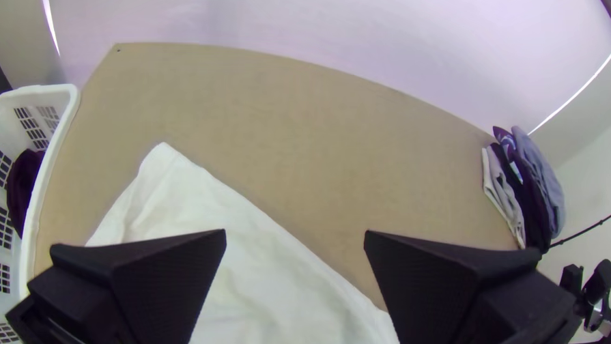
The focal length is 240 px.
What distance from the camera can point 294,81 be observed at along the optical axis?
0.374 metres

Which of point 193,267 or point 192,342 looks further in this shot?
point 192,342

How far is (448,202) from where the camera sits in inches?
14.85

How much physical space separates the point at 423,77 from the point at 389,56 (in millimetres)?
133

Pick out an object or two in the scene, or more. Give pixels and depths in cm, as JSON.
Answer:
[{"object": "white cloth", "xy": [257, 275], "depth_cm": 22.8}]

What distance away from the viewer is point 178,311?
0.201 ft

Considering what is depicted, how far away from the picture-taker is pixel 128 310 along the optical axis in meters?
0.038

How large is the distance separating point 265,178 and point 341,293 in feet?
0.546

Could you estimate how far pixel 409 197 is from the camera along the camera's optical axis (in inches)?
13.67

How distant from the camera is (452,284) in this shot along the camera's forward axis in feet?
0.161

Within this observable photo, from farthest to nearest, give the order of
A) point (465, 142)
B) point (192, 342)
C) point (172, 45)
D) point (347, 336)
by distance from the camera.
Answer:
point (465, 142)
point (172, 45)
point (347, 336)
point (192, 342)

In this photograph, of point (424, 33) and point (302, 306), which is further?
point (424, 33)

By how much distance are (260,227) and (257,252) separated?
2.8 cm

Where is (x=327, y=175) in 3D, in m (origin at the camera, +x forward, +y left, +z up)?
(0.313, -0.029, -0.005)

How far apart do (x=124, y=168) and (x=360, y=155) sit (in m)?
0.326

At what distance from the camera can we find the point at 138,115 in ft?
0.850

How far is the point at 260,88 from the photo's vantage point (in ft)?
1.130

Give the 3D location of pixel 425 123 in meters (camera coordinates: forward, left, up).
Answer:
(0.456, -0.261, 0.106)
